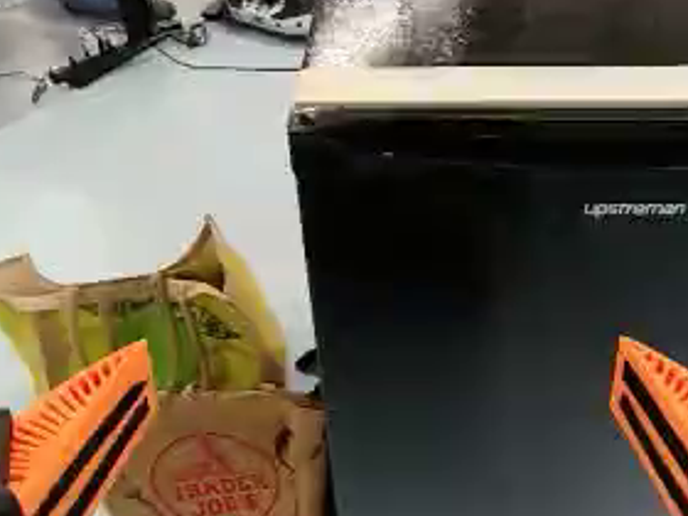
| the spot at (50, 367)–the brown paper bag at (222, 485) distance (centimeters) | 43 |
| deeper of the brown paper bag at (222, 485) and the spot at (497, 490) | brown paper bag at (222, 485) |
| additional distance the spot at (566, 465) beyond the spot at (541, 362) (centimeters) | 12 |
